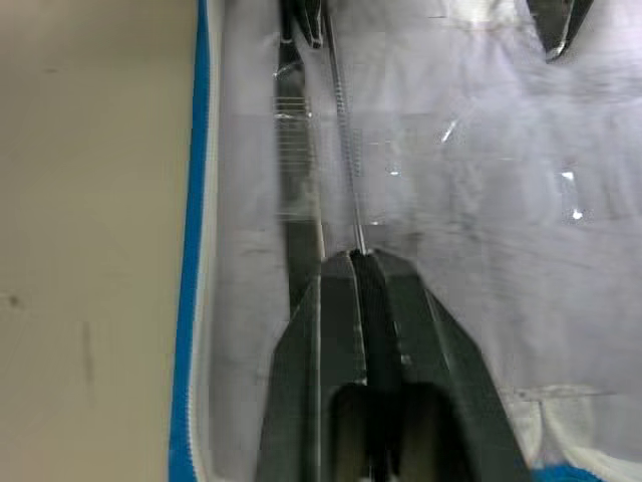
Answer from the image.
Query: So how far away from us is the spot at pixel 583,323 in this picture?
Result: It's 0.097m away.
Query: I want to know how far the spot at pixel 244,54 is from the thin steel instrument near 346,151.
Result: About 0.039m apart.
Query: Could you estimate how far the thin steel instrument near 346,151 is from the camera?
Result: Maybe 0.107m.
